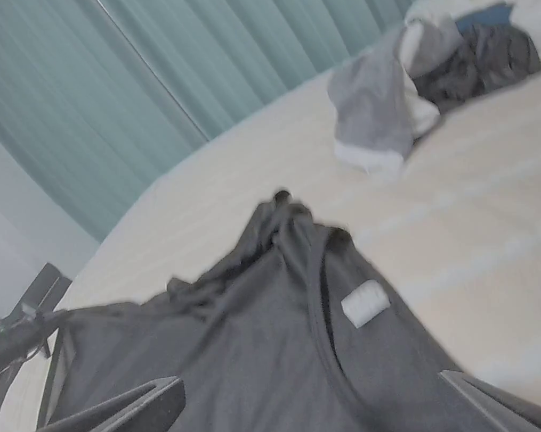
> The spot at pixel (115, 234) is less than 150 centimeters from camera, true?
yep
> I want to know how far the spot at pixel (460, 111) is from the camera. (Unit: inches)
approximately 12.2 inches
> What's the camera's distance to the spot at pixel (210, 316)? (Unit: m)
approximately 0.279 meters
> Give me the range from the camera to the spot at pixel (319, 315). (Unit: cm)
approximately 20.2 centimeters
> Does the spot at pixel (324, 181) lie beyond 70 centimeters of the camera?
nope
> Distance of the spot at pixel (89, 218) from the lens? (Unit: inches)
approximately 92.6 inches
